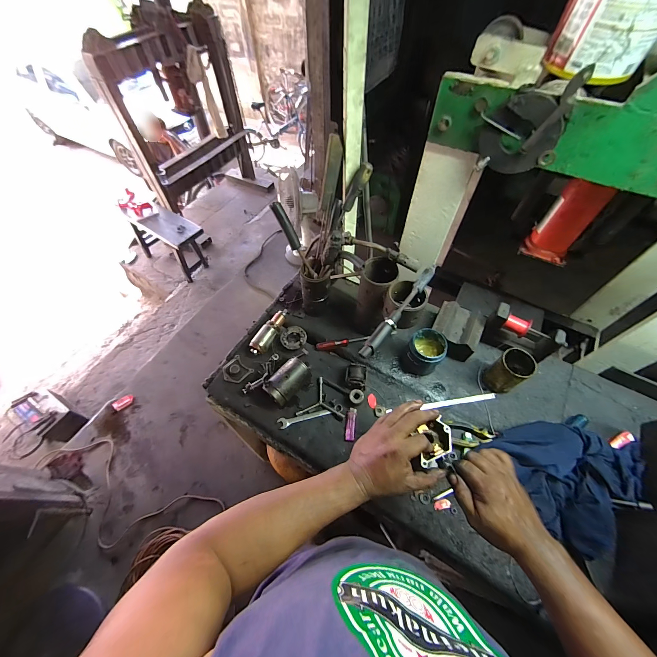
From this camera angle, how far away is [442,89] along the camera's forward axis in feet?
1.928

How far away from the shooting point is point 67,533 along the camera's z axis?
4.114ft

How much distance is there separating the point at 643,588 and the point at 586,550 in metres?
0.075

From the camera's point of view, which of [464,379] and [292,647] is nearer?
[292,647]

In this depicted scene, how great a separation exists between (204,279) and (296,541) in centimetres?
247.5

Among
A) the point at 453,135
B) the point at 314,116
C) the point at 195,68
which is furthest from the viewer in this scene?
the point at 195,68

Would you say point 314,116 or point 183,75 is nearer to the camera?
point 314,116

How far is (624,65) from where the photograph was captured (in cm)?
51.6

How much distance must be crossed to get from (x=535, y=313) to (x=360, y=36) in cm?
104.1

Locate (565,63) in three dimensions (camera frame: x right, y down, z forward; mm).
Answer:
(446, -499, 546)

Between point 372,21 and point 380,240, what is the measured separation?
1266mm

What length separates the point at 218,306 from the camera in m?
2.158

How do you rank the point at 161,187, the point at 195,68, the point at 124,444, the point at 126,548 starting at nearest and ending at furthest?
the point at 126,548
the point at 124,444
the point at 195,68
the point at 161,187

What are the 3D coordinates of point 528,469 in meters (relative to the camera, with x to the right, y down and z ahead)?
(0.435, 0.307, 0.631)

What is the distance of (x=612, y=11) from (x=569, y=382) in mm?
755

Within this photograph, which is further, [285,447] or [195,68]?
[195,68]

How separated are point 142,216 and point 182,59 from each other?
1103 millimetres

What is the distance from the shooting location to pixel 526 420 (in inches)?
28.65

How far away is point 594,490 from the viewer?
0.593 meters

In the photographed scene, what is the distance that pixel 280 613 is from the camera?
24.3cm

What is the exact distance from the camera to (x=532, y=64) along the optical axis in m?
0.574

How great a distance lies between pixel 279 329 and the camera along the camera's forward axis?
85.9cm

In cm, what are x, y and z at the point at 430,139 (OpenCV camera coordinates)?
(23.6, -43.7, 67.2)
